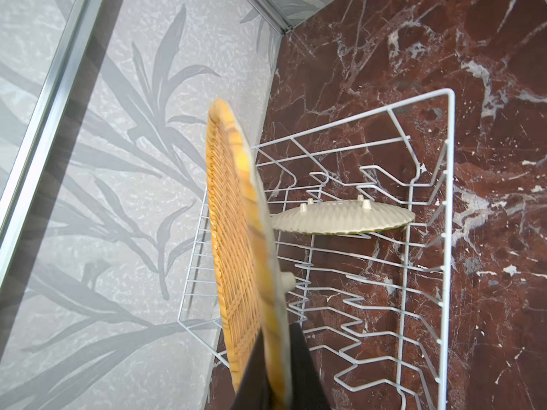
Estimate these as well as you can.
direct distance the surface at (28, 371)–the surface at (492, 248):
677 millimeters
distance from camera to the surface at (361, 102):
411 millimeters
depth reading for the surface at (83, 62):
422 millimeters
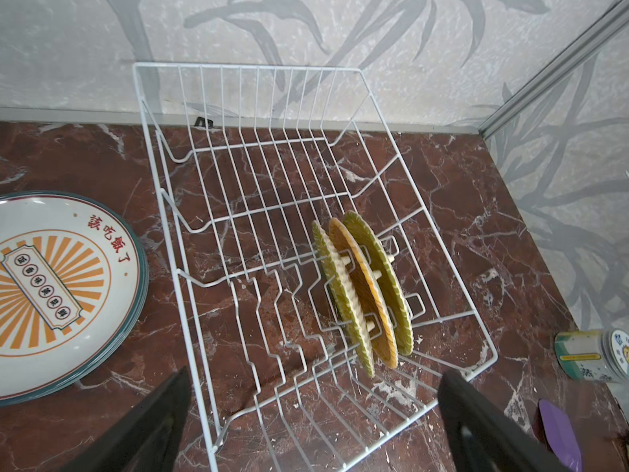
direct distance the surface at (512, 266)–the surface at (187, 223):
639 millimeters
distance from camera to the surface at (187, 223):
376 millimeters
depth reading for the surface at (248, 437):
312 millimeters
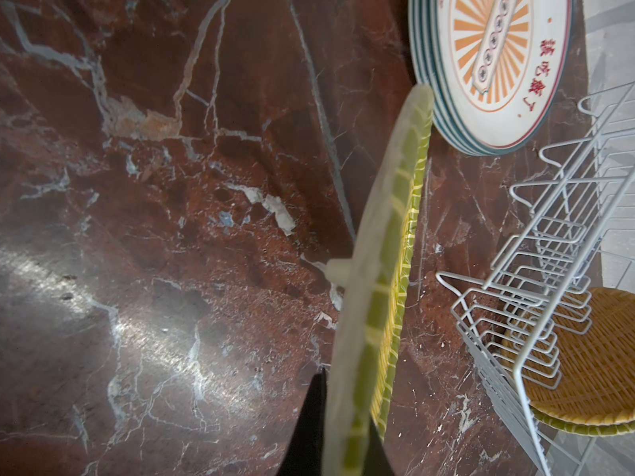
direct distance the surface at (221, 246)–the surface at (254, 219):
28 millimeters
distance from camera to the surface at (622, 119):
396 millimeters
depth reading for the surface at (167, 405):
190 millimeters
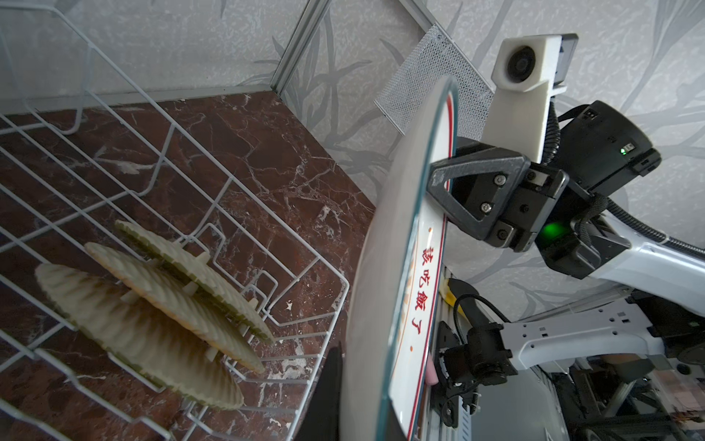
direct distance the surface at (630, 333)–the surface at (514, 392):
456 millimeters
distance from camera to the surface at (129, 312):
159 millimeters
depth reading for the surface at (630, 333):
356 millimeters
